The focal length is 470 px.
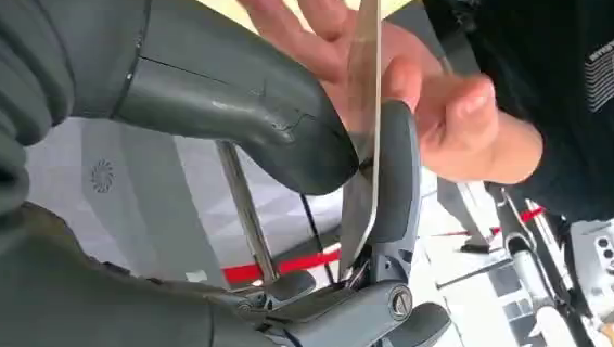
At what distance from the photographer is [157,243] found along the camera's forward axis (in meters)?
1.212

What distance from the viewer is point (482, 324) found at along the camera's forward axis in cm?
535.7

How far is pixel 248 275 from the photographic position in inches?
60.24

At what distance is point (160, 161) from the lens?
53.46 inches

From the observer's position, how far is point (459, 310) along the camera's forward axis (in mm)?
5535

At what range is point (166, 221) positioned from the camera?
127.2cm

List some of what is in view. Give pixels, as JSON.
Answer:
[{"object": "card", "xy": [363, 80]}]

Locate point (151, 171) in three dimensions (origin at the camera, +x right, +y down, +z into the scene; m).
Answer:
(-0.417, -0.002, 1.317)

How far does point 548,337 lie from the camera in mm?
4941

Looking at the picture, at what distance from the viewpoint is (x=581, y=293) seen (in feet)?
5.077
